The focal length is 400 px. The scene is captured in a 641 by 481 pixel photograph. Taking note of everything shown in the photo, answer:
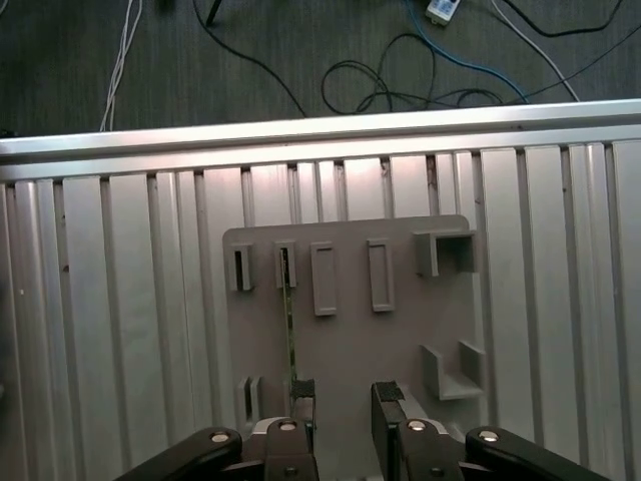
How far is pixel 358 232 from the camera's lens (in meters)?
0.331

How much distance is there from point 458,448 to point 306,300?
0.229m

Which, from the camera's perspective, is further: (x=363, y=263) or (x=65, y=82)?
(x=65, y=82)

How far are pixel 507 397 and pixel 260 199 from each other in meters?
0.273

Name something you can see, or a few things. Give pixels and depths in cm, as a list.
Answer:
- flat grey plastic holder plate (351,351): 33.2 cm
- thin green ram stick (288,321): 32.6 cm

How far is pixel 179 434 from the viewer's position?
33.4 centimetres

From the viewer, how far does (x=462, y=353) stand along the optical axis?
329 mm

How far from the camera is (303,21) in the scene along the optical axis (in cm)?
116.8

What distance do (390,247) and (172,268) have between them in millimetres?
183

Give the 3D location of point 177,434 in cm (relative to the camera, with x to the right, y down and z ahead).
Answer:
(-12.0, 15.9, 33.4)

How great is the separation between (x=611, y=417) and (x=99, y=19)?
146.4cm

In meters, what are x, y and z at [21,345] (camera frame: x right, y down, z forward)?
(-0.251, 0.083, 0.331)

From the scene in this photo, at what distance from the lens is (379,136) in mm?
345

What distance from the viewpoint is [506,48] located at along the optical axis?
1194 millimetres

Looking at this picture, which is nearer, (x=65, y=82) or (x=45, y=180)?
(x=45, y=180)

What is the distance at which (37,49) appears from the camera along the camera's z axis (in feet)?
3.803

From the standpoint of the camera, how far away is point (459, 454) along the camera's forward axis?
0.347 ft
